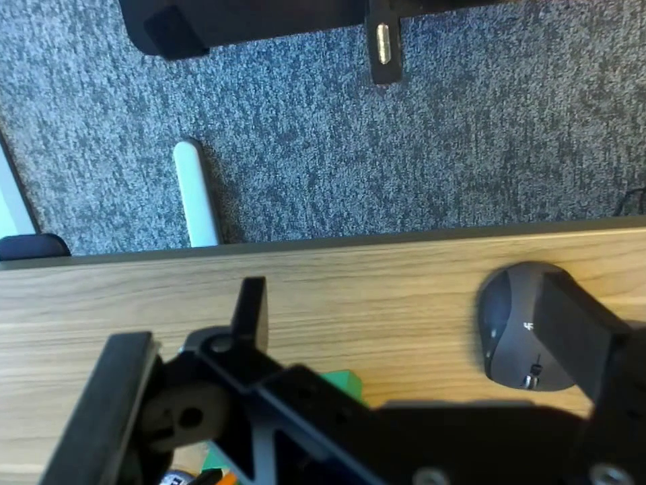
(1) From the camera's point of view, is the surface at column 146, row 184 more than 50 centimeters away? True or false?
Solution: True
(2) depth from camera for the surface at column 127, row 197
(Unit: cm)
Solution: Approximately 124.7 centimeters
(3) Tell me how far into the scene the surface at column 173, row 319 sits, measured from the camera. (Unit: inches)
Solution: Approximately 16.2 inches
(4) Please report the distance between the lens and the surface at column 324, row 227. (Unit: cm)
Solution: Approximately 119.4 centimeters
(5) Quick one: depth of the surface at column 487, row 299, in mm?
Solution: Approximately 341 millimeters
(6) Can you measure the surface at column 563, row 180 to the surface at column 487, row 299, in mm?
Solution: Approximately 836 millimeters
